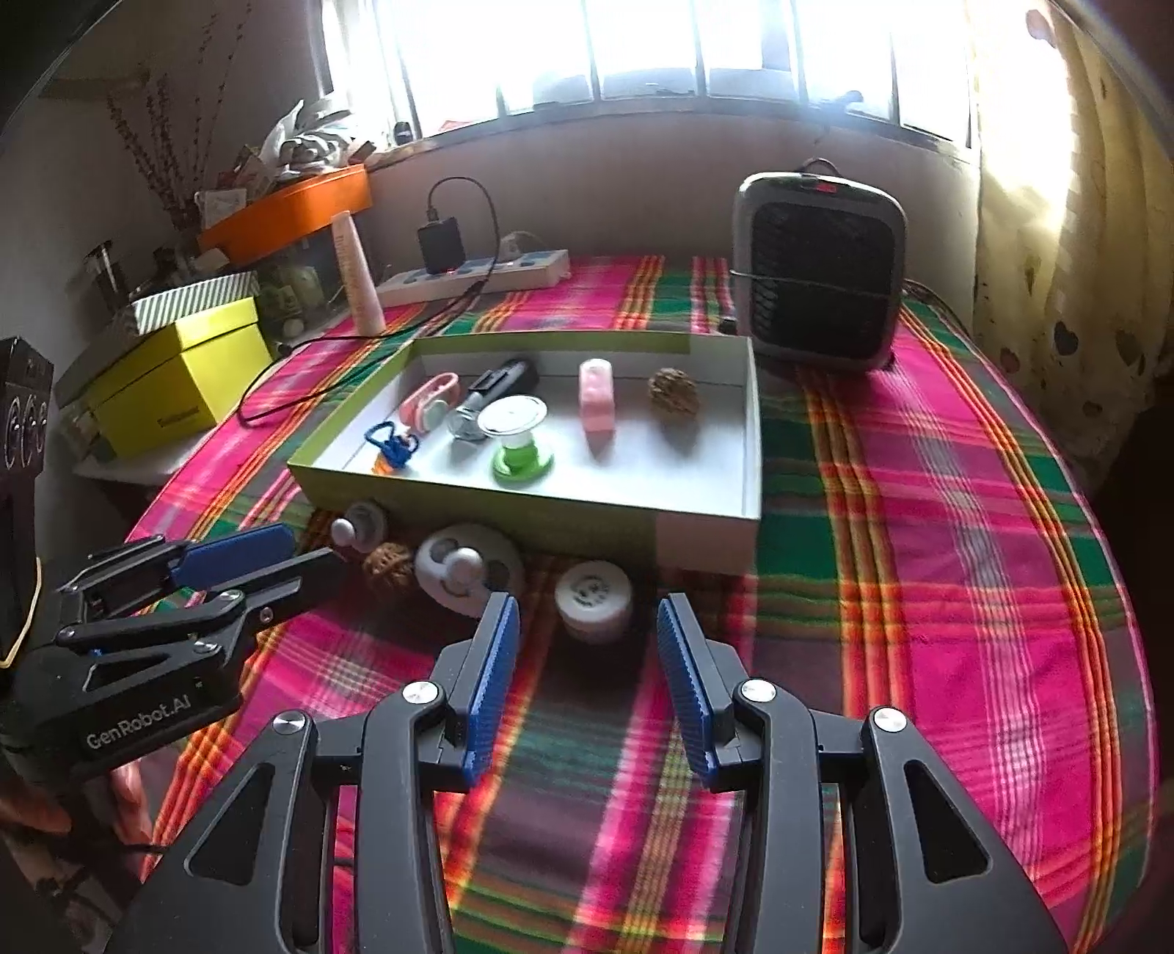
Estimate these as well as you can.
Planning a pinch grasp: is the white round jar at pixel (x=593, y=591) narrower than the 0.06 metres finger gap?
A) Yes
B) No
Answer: A
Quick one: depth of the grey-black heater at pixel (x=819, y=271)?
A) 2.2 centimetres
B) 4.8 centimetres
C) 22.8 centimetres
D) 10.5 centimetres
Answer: C
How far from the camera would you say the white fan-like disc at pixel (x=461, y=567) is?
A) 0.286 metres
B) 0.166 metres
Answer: B
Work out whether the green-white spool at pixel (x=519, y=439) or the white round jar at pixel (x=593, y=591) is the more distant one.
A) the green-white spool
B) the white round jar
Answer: A
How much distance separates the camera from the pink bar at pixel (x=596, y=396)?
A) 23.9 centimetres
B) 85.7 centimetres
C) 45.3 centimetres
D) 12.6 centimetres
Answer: A
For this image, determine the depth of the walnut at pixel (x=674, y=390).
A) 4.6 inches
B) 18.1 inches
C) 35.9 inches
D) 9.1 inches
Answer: D
